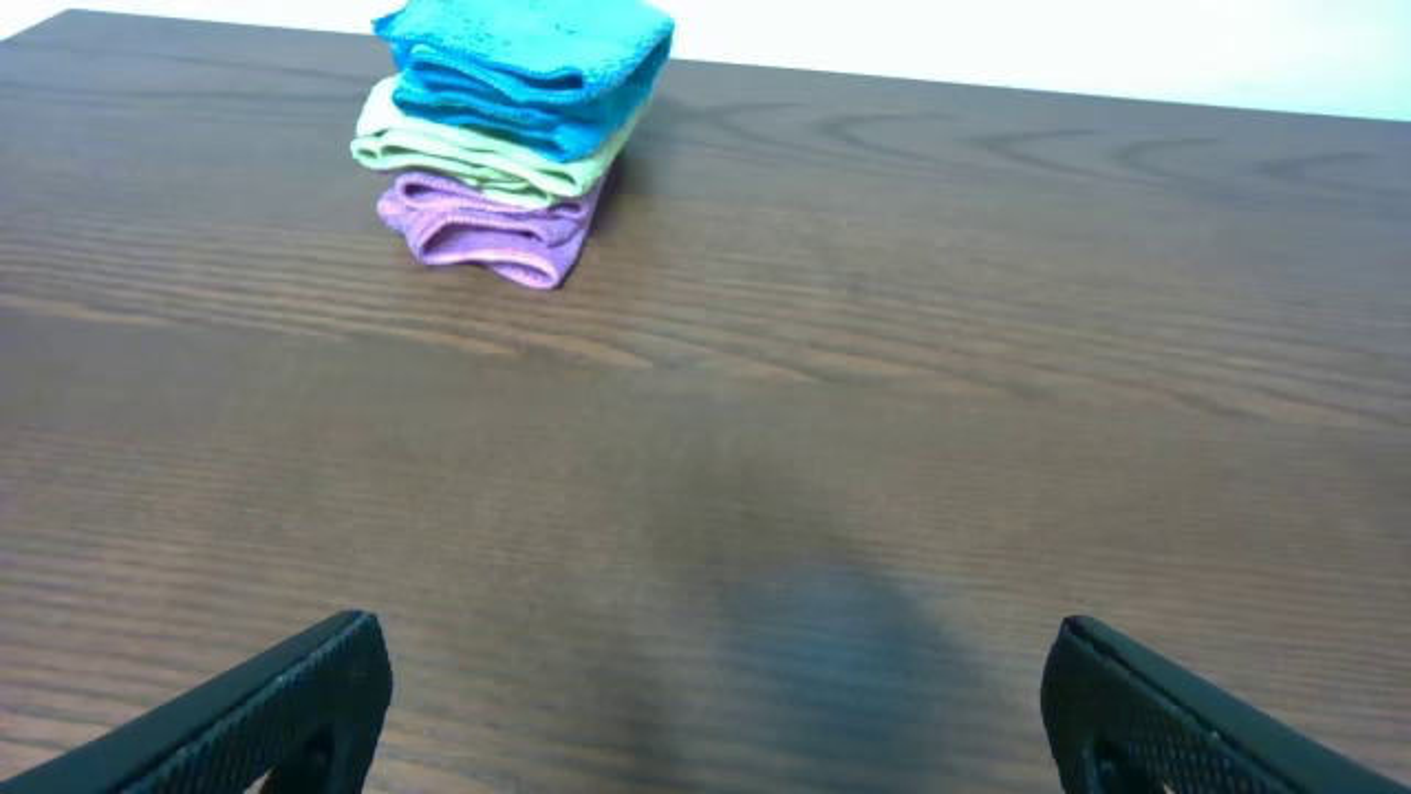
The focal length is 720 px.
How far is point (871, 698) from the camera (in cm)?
22.3
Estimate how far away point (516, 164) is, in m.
0.33
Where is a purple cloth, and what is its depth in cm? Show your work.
Pixel: (464, 230)
Edges: (388, 225), (586, 235)
Apparent span = sqrt((586 - 388)**2 + (235 - 225)**2) = 198 px
True span ~ 9.7 cm
Depth = focal length * true span / apparent span = 720 * 9.7 / 198 = 35.3 cm
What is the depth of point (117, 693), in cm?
21.1
